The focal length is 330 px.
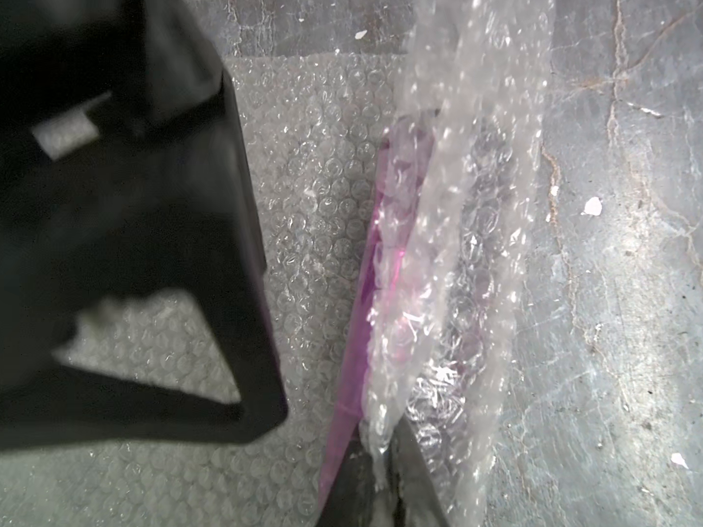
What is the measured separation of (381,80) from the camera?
16.9 cm

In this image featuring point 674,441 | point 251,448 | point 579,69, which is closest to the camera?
point 674,441

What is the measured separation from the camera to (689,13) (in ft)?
0.425

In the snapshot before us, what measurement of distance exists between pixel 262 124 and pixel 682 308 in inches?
8.37

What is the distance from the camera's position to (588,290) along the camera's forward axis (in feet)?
0.432

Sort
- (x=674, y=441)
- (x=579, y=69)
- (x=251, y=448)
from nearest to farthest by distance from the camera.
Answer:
(x=674, y=441)
(x=579, y=69)
(x=251, y=448)

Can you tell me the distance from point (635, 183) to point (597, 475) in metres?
0.114

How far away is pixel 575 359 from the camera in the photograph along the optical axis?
0.430 ft

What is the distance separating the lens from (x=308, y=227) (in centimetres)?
17.4

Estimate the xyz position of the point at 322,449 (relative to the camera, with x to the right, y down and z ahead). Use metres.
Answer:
(-0.013, 0.083, 0.159)

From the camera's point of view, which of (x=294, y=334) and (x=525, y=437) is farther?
(x=294, y=334)

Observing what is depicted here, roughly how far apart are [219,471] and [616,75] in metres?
0.259

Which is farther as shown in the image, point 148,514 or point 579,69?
point 148,514

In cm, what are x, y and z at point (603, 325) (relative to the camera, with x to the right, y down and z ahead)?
(10.5, 2.4, 12.9)

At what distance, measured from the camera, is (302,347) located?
0.549ft

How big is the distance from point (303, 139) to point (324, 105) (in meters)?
0.020

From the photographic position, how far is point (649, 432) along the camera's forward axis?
12.1 centimetres

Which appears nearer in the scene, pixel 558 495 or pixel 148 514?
pixel 558 495

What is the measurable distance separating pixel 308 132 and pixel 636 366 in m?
0.182

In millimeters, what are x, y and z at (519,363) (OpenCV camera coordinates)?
(73, 41, 137)

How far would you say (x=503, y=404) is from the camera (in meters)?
0.138

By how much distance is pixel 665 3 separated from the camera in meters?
0.133

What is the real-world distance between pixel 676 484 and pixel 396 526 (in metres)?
0.124
